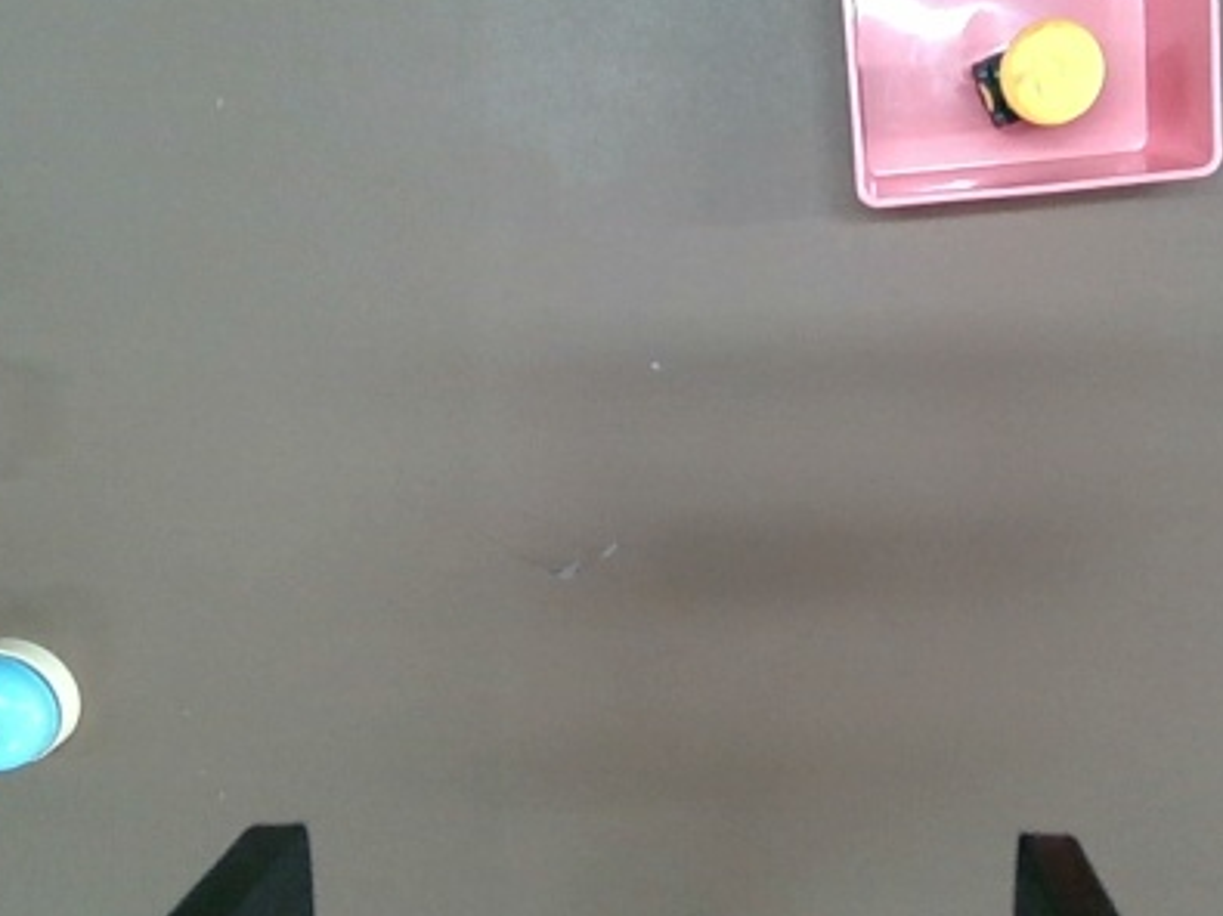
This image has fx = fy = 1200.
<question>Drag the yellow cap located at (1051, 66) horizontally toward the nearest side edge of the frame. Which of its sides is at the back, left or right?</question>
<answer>left</answer>
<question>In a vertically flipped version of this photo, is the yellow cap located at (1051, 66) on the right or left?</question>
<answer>right</answer>
